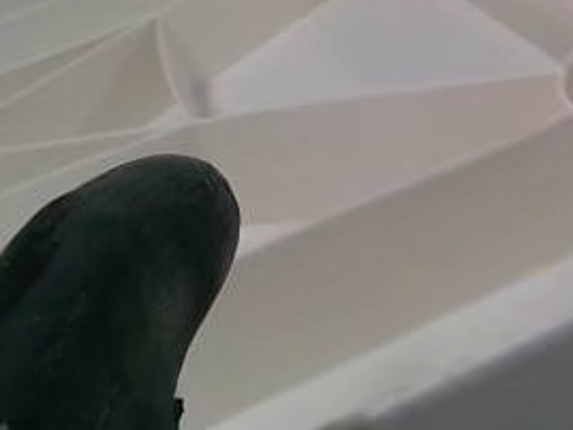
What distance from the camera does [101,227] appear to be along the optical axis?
82 millimetres

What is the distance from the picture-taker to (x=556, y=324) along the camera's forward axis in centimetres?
13.2

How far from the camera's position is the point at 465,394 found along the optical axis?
13.4 centimetres

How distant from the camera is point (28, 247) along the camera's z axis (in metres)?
0.080

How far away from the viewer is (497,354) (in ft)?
0.435

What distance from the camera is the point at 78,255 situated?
0.078 metres

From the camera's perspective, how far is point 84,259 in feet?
0.257

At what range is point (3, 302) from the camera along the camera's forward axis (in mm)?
73

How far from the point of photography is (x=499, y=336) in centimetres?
13.4
